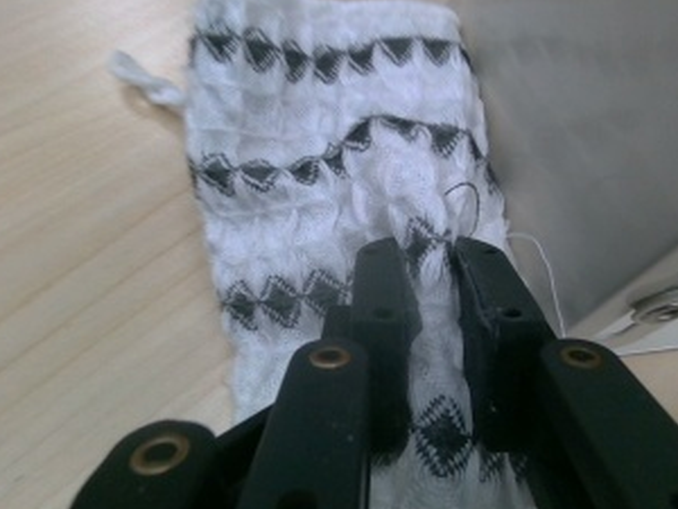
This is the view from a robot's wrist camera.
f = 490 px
<question>How far back from the lens is the spot at [423, 458]?
A) 1.8 cm
B) 5.2 cm
C) 8.8 cm
D) 3.0 cm</question>
<answer>C</answer>
<question>I'd like to know how much farther the spot at [184, 123] is than the white cloth @ [317, 204] from where the camera is.</question>
<answer>2.9 cm</answer>
<question>Depth estimate for the spot at [656, 381], please.
A) 24.7 cm
B) 12.7 cm
C) 48.3 cm
D) 6.5 cm</question>
<answer>B</answer>
<question>Can you measure the white cloth @ [317, 204] to the spot at [656, 381]?
A) 73.3 cm
B) 38.2 cm
C) 19.9 cm
D) 10.4 cm</question>
<answer>D</answer>
